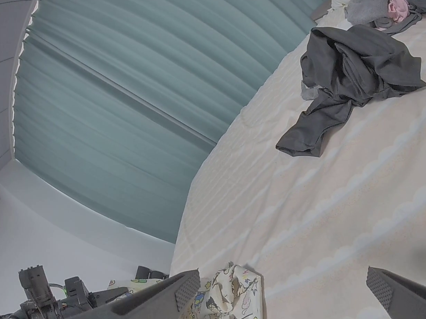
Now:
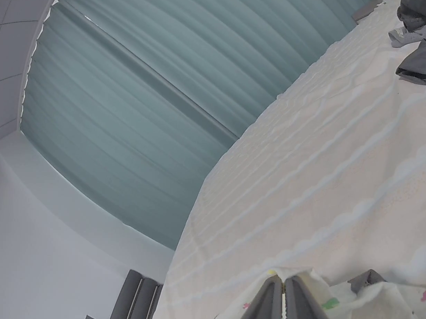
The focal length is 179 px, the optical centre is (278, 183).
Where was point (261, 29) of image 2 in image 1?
[222, 44]
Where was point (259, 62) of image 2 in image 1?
[225, 75]
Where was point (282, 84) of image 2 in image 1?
[248, 92]
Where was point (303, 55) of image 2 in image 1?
[264, 63]
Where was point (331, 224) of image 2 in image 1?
[237, 238]
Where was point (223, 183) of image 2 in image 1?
[203, 194]
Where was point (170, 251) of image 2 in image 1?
[172, 246]
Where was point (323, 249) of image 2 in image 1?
[233, 249]
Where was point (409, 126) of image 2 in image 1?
[272, 190]
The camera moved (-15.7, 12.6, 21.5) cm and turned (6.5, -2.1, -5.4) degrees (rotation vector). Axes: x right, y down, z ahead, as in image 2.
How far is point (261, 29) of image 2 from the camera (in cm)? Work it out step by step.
Same point in image 1: (222, 44)
Lens distortion: too large to triangulate
Estimated depth: about 97.7 cm
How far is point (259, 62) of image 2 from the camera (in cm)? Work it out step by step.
Same point in image 1: (225, 75)
Lens distortion: too large to triangulate
Estimated depth: about 109.7 cm
